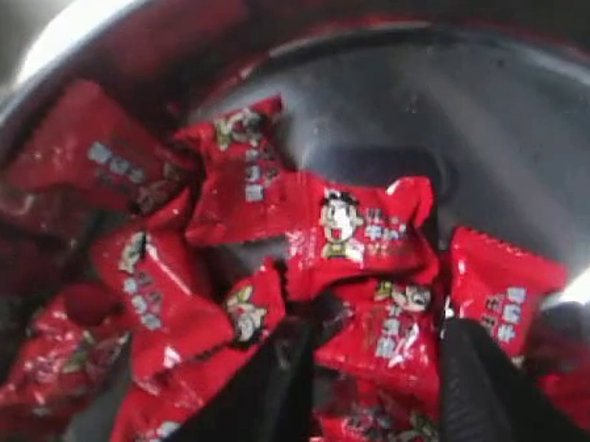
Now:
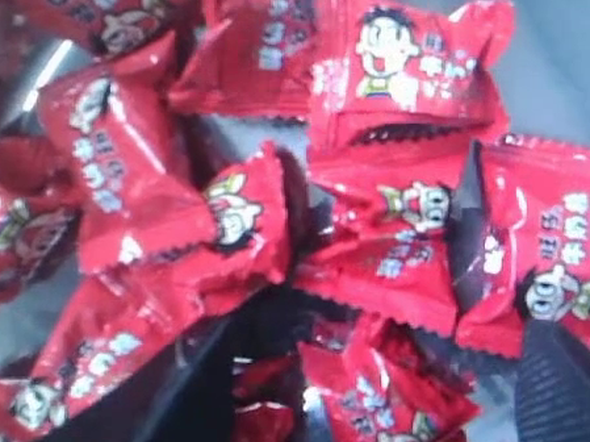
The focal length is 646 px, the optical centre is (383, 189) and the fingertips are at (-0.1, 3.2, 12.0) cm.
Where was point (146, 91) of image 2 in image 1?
[172, 236]
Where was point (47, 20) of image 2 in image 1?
[97, 197]
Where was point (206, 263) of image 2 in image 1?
[229, 358]
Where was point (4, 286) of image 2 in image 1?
[78, 399]
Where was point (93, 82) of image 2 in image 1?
[133, 235]
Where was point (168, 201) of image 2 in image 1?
[196, 316]
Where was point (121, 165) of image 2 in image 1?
[159, 293]
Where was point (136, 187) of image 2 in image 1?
[171, 308]
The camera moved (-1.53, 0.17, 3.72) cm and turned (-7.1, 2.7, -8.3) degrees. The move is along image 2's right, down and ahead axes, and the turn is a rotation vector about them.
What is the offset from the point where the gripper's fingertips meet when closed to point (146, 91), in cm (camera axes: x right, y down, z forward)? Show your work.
Match in image 1: (172, 236)
Lens distortion: small
Corrected for the turn = (172, 236) rotated by (7.1, -2.7, 8.3) degrees = (139, 122)
Parallax in y = 122 - 91 = 31 px
Pixels from centre = 122 - 189 = -67 px
Depth = (focal length × move down - pixels from centre × move ahead) / parallax = (646 × 0.17 - (-67) × 3.72) / 31 = (109.82 - (-249.24)) / 31 = 359.06 / 31 = 11.6 cm
Right of the camera = (x - centre x) × depth / focal length = (146 - 383) × 11.6 / 646 = -4.3 cm
Down from the camera = (y - centre y) × depth / focal length = (91 - 189) × 11.6 / 646 = -1.8 cm
From the fingertips = (right, down, depth) - fingertips = (-4.3, -1.8, 11.6) - (-0.1, 3.2, 12.0) = (-4.2, -5.0, -0.4) cm
Would the fingertips close on that exact spot? no
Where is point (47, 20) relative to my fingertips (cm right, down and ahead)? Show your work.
Match in image 1: (97, 197)
Lens distortion: small
Corrected for the turn = (97, 197) rotated by (7.1, -2.7, 8.3) degrees = (64, 71)
Parallax in y = 71 - 20 = 51 px
Pixels from centre = 71 - 189 = -118 px
Depth = (focal length × move down - pixels from centre × move ahead) / parallax = (646 × 0.17 - (-118) × 3.72) / 51 = (109.82 - (-438.96)) / 51 = 548.78 / 51 = 10.8 cm
Right of the camera = (x - centre x) × depth / focal length = (47 - 383) × 10.8 / 646 = -5.6 cm
Down from the camera = (y - centre y) × depth / focal length = (20 - 189) × 10.8 / 646 = -2.8 cm
From the fingertips = (right, down, depth) - fingertips = (-5.6, -2.8, 10.8) - (-0.1, 3.2, 12.0) = (-5.5, -6.0, -1.2) cm
Would the fingertips close on that exact spot? no
